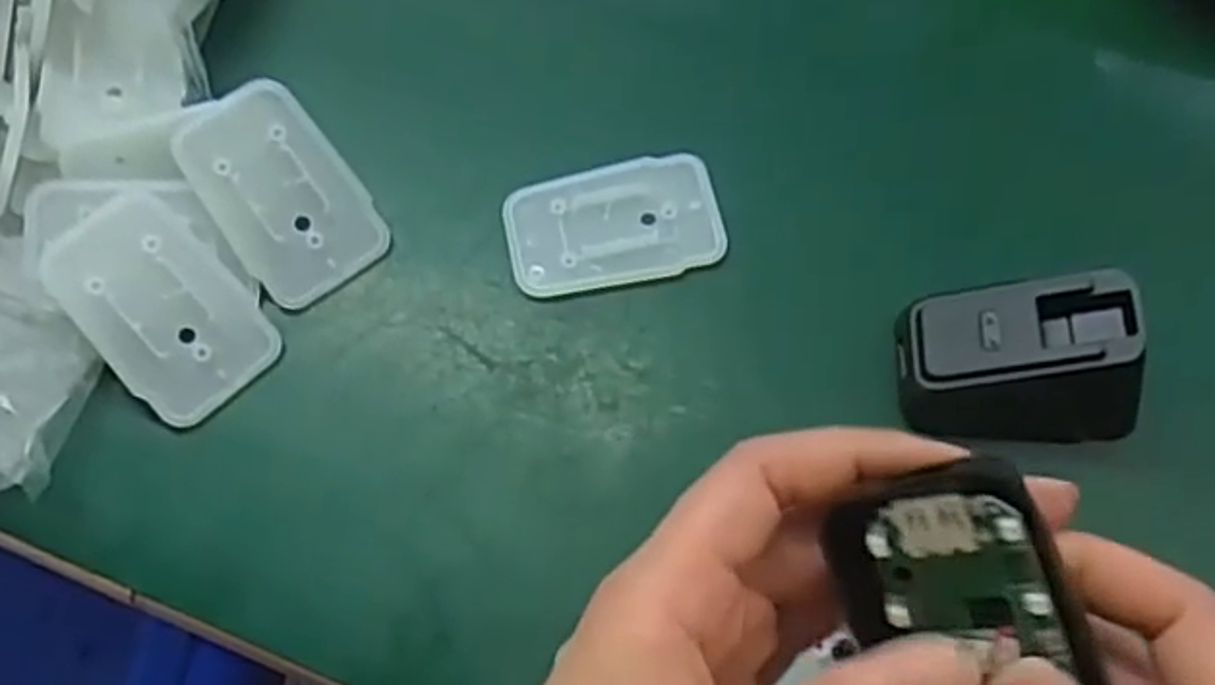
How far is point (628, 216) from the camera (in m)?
0.360
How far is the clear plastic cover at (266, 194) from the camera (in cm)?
35.7
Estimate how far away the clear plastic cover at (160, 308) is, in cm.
34.4
